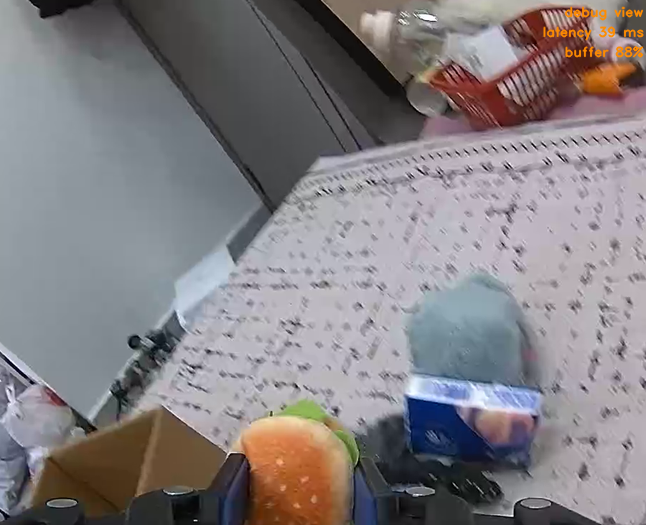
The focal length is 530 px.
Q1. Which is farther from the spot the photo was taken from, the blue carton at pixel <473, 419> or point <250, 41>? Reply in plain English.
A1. Point <250, 41>.

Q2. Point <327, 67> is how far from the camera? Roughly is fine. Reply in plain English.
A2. Depth: 760 mm.

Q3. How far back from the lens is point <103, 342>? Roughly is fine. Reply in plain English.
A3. It's about 1428 mm away.

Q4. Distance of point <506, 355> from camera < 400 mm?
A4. yes

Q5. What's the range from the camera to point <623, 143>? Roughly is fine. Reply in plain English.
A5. Its depth is about 424 mm.

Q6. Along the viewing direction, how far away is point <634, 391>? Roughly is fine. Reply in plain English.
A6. I'd say 262 mm.

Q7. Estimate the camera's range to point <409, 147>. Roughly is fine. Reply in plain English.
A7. Around 628 mm.

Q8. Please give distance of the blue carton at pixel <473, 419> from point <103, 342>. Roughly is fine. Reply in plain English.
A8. roughly 1373 mm

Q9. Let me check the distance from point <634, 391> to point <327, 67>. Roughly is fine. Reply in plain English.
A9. I get 635 mm.

